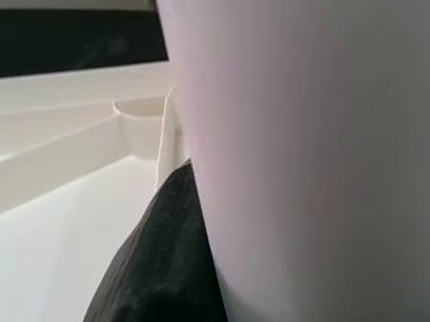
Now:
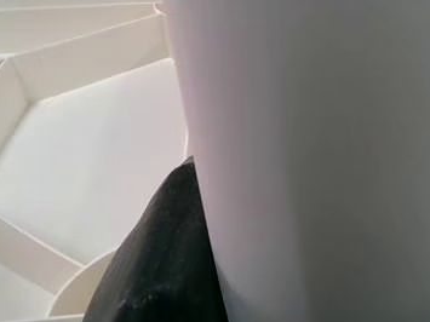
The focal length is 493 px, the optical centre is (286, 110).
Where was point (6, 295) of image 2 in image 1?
out of view
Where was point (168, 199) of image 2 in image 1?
on the gripper
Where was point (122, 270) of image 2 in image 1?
on the gripper
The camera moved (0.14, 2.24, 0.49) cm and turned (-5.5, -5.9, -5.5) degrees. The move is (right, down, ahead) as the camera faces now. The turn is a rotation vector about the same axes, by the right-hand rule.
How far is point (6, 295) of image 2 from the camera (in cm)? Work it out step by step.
Match in image 1: out of view, so can't triangulate
Depth ~ 17.7 cm
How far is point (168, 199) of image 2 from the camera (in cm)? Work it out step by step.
Match in image 1: it moves with the camera, so can't triangulate
Depth ~ 6.8 cm
